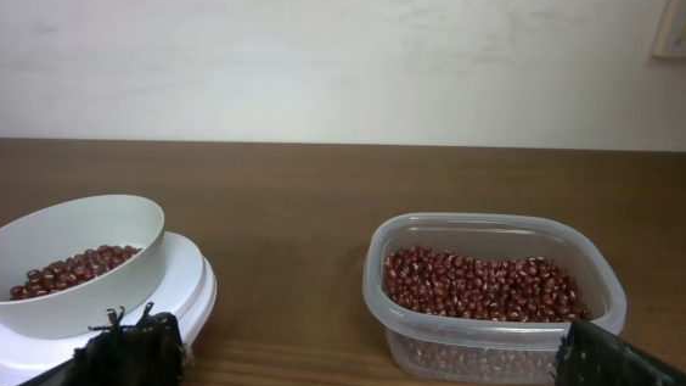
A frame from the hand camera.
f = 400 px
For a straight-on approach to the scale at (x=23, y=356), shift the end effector 8.8 in to the left and 5.0 in down.
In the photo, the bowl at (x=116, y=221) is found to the left of the gripper.
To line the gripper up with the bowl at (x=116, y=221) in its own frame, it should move 8.5 in to the left and 3.4 in down.
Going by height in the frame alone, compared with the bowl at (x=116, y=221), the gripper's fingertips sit lower.
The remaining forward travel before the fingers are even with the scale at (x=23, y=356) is 4.3 in.
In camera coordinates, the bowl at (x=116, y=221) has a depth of 12.8 in.
